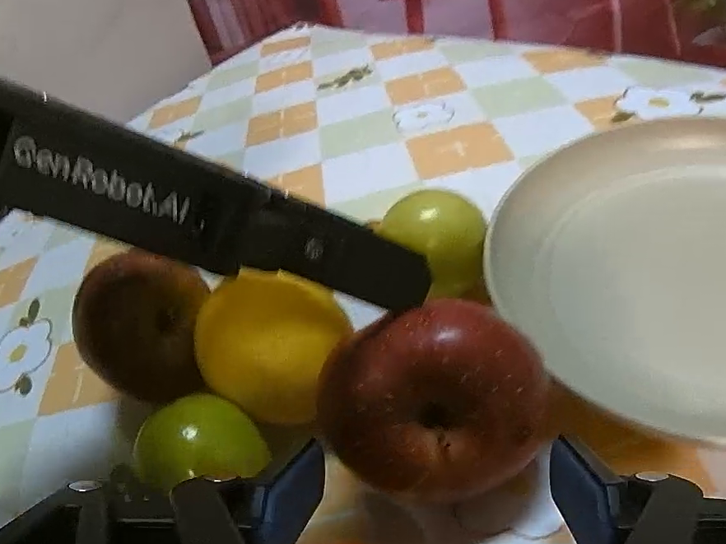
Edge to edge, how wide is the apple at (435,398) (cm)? 5.3 centimetres.
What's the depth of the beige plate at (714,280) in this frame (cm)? 23.2 centimetres.
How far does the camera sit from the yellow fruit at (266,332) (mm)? 199 millimetres.
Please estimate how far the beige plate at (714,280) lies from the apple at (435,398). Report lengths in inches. 5.9 inches.
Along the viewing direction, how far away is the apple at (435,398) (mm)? 139 millimetres.
